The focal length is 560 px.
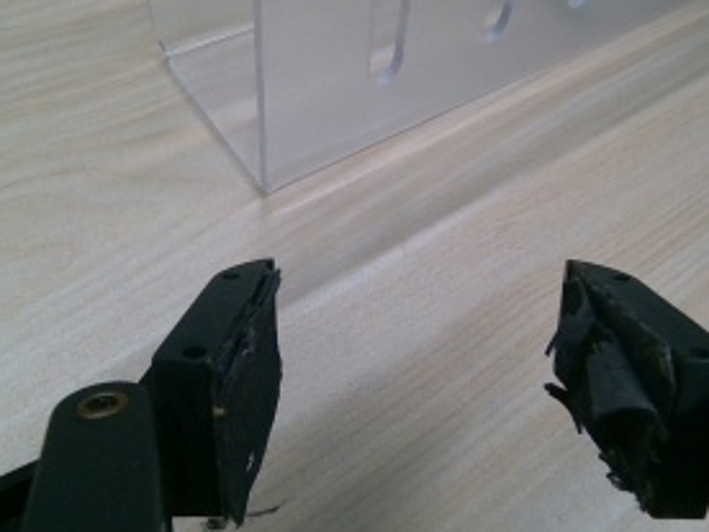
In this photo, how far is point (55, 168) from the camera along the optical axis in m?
0.16

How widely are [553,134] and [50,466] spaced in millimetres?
177

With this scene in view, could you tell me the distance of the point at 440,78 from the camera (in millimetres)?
165

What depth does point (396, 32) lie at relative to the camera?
142 mm

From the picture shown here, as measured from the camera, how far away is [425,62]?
153 mm

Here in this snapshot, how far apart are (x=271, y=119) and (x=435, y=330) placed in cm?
6.7

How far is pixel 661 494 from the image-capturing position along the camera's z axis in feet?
0.23

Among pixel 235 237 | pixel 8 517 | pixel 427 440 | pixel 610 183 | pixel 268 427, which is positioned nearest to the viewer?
pixel 8 517

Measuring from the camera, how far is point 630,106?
20.1cm

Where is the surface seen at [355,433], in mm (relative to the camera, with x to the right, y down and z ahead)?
(0, 39, 131)

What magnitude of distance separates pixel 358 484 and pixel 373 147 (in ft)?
0.33

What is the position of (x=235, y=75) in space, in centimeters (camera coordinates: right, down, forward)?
(-3.9, -6.3, 18.7)

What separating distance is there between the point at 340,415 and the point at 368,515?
23 millimetres

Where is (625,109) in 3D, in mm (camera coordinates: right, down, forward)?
(99, -57, 200)

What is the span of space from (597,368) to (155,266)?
11.2 centimetres

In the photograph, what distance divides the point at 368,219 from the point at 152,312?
0.210 ft

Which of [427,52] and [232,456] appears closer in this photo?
[232,456]

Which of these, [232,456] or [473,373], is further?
[473,373]

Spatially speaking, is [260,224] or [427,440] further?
[260,224]

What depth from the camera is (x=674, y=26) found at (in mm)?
230

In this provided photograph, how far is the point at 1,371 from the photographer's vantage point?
5.12 inches

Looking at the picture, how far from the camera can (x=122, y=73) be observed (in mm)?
183

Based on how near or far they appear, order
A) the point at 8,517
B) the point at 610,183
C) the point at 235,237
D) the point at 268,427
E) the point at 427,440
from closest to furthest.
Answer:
the point at 8,517 → the point at 268,427 → the point at 427,440 → the point at 235,237 → the point at 610,183
